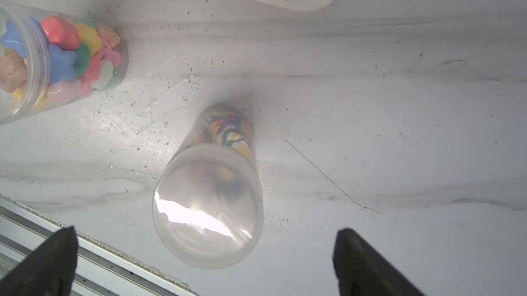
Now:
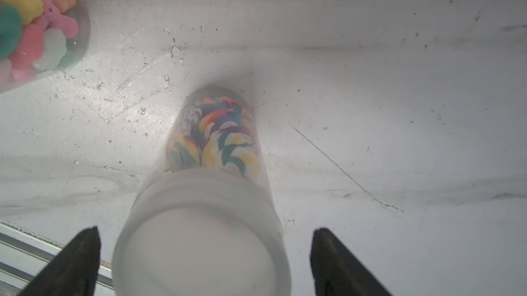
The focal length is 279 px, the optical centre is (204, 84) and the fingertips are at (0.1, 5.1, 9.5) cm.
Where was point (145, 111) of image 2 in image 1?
[167, 124]
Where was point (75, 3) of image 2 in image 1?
[119, 42]
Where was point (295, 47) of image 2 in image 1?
[283, 75]
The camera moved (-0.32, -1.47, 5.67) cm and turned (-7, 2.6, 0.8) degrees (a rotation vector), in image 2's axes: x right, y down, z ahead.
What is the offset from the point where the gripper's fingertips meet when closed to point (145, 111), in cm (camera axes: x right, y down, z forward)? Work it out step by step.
In image 1: (167, 124)
Lens distortion: small
Without the rotation = (167, 124) rotated by (7, -2.6, -0.8) degrees = (155, 90)
Shift in y = 90 - 111 = -21 px
Pixels from centre = 90 - 84 = 6 px
Depth = (focal length * move down - pixels from centre * move ahead) / shift = (279 * (-1.47) - 6 * 5.67) / (-21) = (-410.13 - 34.02) / (-21) = -444.15 / (-21) = 21.1 cm
Right of the camera ~ -4.4 cm
Down from the camera ~ 1.9 cm
Offset = (right, down, depth) - fingertips = (-4.4, 1.9, 21.1) - (0.1, 5.1, 9.5) = (-4.5, -3.2, 11.6) cm
If I closed now, would that point be between the fingertips? no
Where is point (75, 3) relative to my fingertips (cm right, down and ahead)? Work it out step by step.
In image 1: (119, 42)
Lens distortion: small
Without the rotation = (119, 42) rotated by (7, -2.6, -0.8) degrees = (102, 7)
Shift in x = 102 - 75 = 27 px
Pixels from centre = 102 - 204 = -102 px
Depth = (focal length * move right - pixels from centre * move ahead) / shift = (279 * (-0.32) - (-102) * 5.67) / 27 = (-89.28 - (-578.34)) / 27 = 489.06 / 27 = 18.1 cm
Right of the camera ~ -8.4 cm
Down from the camera ~ -4.9 cm
Offset = (right, down, depth) - fingertips = (-8.4, -4.9, 18.1) - (0.1, 5.1, 9.5) = (-8.5, -10.0, 8.6) cm
If I closed now, would that point be between the fingertips? no
